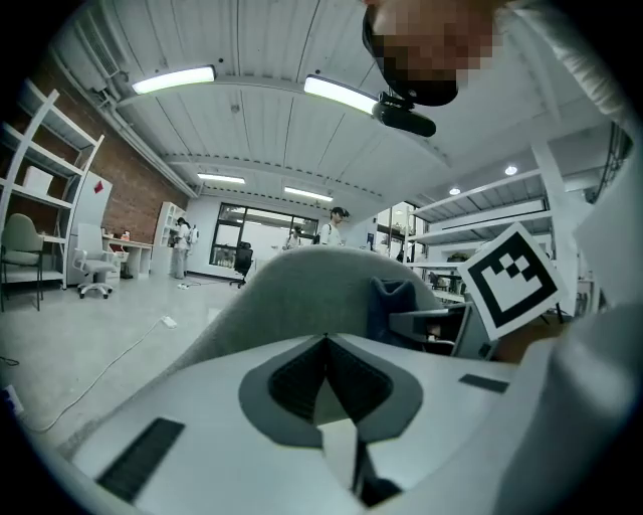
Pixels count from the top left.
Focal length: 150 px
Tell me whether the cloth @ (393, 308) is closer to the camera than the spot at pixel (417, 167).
Yes
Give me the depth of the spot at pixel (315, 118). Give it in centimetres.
Maybe 175.2cm.
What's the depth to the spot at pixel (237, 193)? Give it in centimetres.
Somewhere near 435.3cm.
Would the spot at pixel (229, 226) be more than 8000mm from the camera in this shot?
No
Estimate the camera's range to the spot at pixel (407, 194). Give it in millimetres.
Estimated at 3182mm.
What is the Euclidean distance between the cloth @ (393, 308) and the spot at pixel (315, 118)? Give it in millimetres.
About 2643mm, straight-line.
